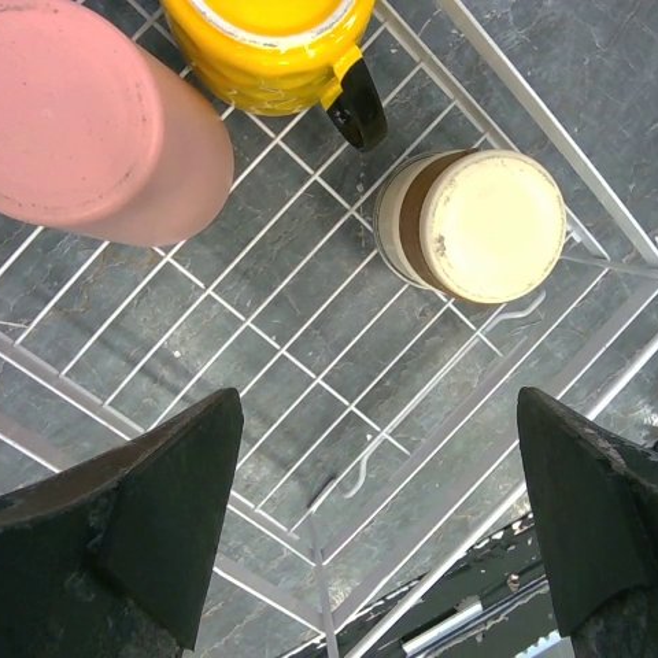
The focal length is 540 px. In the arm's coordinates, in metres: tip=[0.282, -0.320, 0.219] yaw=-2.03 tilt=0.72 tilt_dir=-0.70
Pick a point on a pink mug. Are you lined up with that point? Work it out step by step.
Pink mug: at (70, 130)
Spot straight below the gripper: (314, 301)
Gap right in the image ≈ -0.079 m
Gap up in the image ≈ 0.072 m
Image right, in the arm's axes = (cos(yaw), sin(yaw)) = (cos(-2.03), sin(-2.03)) = (-0.443, -0.896)
Image up, in the arm's axes = (-sin(yaw), cos(yaw)) = (0.896, -0.443)
Move = gap right × image right + gap up × image up = -0.079 × (-0.443, -0.896) + 0.072 × (0.896, -0.443) = (0.100, 0.039) m
New position = tip + move = (0.282, -0.320) + (0.100, 0.039) = (0.382, -0.281) m
Length of the move = √(0.100² + 0.039²) = 0.107 m
Lined up (within 0.02 m)? 0.107 ≥ 0.02, so no
